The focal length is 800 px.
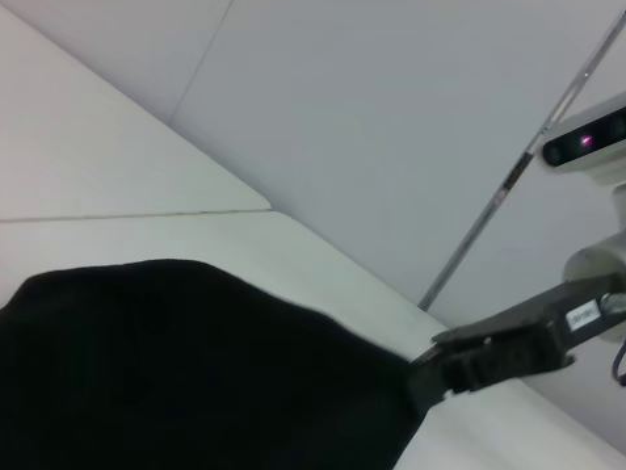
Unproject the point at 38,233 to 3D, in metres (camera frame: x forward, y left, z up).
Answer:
(0.533, 0.184, 0.001)

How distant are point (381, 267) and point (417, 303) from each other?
58 millimetres

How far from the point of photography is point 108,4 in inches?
39.68

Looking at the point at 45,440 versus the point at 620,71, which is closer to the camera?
the point at 45,440

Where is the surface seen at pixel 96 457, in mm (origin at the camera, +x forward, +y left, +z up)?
(329, 90, -93)

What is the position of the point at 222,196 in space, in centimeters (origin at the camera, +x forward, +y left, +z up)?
(84.6, 9.6, 4.1)

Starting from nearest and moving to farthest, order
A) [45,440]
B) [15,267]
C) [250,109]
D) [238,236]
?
[45,440] < [15,267] < [238,236] < [250,109]

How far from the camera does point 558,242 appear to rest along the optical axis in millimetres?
837

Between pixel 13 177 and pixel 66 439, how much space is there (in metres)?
0.31

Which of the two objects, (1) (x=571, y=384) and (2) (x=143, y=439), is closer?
(2) (x=143, y=439)

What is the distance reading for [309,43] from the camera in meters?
0.92

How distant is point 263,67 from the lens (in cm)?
94.1

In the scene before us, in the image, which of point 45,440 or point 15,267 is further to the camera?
point 15,267

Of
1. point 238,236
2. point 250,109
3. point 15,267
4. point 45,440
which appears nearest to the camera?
point 45,440

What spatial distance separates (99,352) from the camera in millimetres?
386

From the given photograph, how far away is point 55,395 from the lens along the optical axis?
34.7cm

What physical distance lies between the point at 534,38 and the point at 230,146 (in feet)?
1.19

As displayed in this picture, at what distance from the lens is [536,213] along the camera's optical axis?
841 mm

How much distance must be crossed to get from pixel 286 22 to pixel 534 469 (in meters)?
0.55

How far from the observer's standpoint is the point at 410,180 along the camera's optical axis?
885 mm

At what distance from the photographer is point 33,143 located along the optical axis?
2.221 ft

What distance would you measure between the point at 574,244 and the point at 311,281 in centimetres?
27.8

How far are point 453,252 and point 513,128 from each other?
0.473 feet
